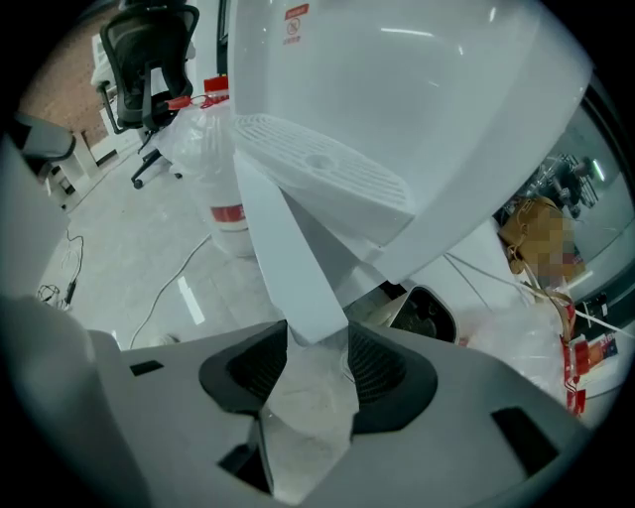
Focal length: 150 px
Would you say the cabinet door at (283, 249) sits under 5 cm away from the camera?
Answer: Nope
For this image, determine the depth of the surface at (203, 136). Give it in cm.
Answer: 19.9 cm
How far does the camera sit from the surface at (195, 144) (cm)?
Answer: 20.3 cm
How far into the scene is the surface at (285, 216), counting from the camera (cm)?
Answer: 12.8 cm
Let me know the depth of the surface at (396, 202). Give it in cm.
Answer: 7.5 cm
